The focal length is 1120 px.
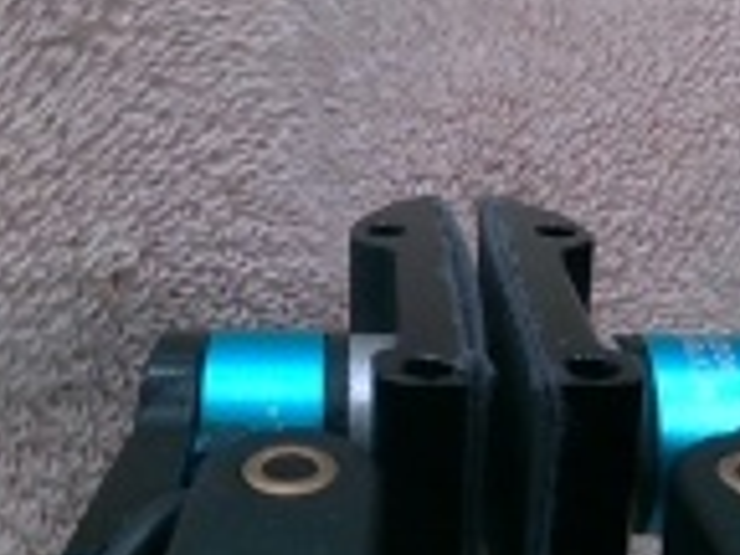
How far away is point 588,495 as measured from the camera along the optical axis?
80 mm

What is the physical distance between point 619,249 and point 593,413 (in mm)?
67

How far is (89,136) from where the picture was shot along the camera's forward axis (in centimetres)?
11.4

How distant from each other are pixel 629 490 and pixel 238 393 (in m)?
0.029

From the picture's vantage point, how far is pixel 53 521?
103 millimetres

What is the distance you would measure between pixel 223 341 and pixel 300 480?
0.016 m

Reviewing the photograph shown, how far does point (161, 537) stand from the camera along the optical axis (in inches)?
2.88

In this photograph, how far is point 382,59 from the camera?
0.147 metres

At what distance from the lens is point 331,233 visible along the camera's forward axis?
12.8 cm

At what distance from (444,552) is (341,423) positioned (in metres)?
0.012

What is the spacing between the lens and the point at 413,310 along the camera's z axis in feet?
0.287

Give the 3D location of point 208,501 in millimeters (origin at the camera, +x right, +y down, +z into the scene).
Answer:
(-10, 14, 69)

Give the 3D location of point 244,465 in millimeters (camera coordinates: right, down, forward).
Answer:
(-8, 12, 73)

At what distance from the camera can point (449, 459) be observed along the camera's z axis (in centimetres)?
8.0

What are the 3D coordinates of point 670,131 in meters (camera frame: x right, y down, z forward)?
(0.042, -0.021, 0.157)

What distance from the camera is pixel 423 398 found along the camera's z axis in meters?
0.079
